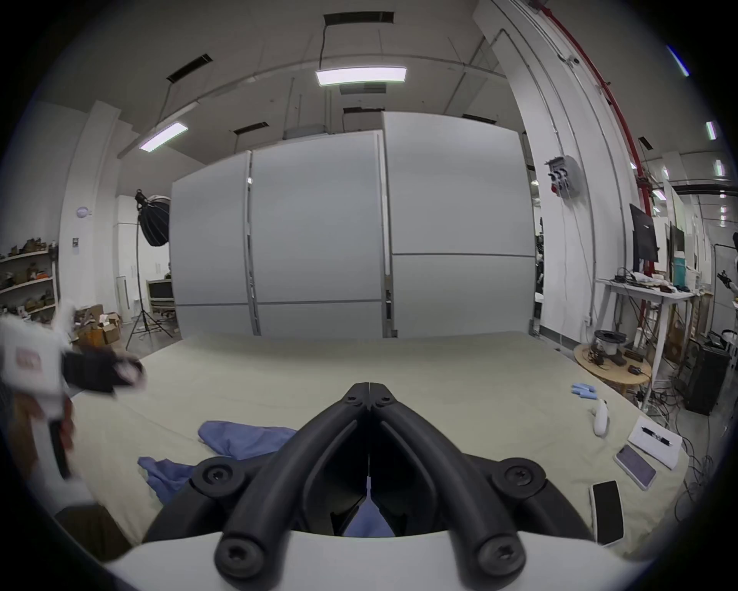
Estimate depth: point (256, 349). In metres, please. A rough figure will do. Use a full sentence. Seen from the camera, point (256, 349) lies at a depth of 1.02 metres.
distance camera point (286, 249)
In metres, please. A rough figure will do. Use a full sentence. Seen from the camera, point (286, 249) lies at a depth of 1.46 metres.
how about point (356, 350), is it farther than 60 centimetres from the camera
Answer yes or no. Yes
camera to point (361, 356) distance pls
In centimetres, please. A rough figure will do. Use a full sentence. Seen from the camera, point (361, 356) lies at a depth of 94 centimetres.
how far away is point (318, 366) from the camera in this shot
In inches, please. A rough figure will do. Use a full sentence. Point (318, 366) sits 33 inches from the camera.
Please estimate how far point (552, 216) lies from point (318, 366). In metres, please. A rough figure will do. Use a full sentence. The 3D distance between point (552, 216) and point (318, 366) comes to 2.30 metres.
